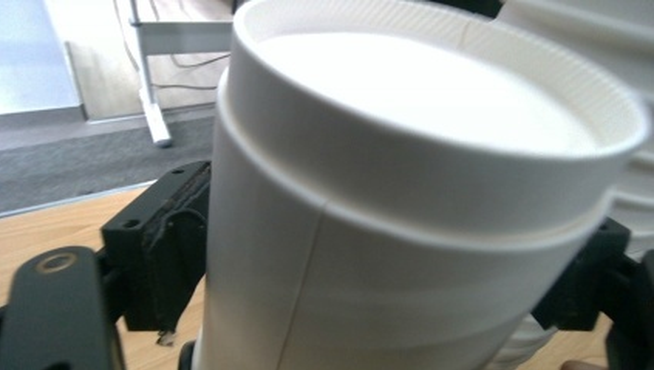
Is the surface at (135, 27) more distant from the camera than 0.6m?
yes
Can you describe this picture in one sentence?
A large white cylindrical container is held between black gripper jaws above a wooden surface, with a grey floor and a white metal leg in the background.
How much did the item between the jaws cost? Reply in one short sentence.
The photo can't tell me its price.
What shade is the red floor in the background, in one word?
Grey
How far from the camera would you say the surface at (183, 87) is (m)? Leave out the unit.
1.88
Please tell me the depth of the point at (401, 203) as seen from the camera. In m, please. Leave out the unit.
0.05
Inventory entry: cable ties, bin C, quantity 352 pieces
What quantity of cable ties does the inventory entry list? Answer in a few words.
352 pieces
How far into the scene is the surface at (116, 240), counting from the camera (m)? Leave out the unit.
0.07
